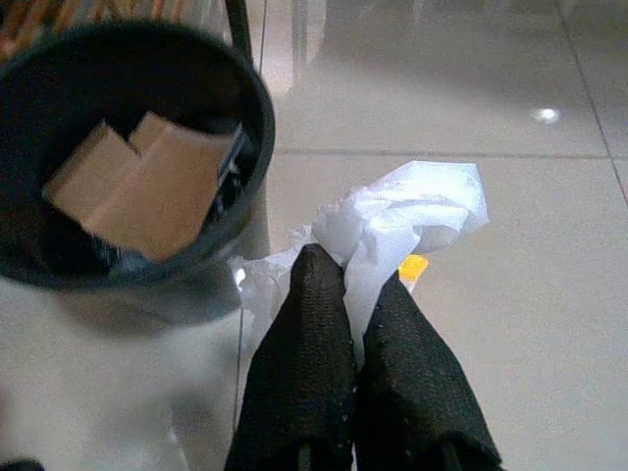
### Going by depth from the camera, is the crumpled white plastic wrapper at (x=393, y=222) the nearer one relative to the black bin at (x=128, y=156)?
Yes

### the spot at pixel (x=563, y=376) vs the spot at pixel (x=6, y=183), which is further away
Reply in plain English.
Of the spot at pixel (x=563, y=376) and the spot at pixel (x=6, y=183), the more remote from the camera is the spot at pixel (x=563, y=376).

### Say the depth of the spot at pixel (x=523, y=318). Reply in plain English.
The depth of the spot at pixel (x=523, y=318) is 524 mm.

